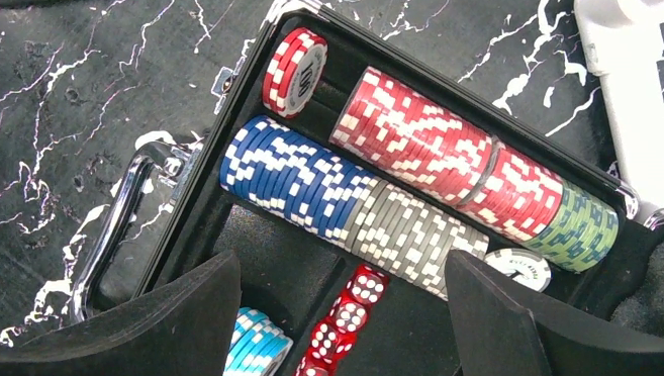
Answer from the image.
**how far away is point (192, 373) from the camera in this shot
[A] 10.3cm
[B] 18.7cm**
[A]

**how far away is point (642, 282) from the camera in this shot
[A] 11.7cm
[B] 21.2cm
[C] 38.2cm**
[B]

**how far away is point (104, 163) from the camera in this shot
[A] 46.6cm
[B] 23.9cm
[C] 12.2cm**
[B]

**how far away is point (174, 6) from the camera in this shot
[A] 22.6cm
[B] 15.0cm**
[A]

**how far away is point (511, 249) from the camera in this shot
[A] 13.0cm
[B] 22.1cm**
[B]

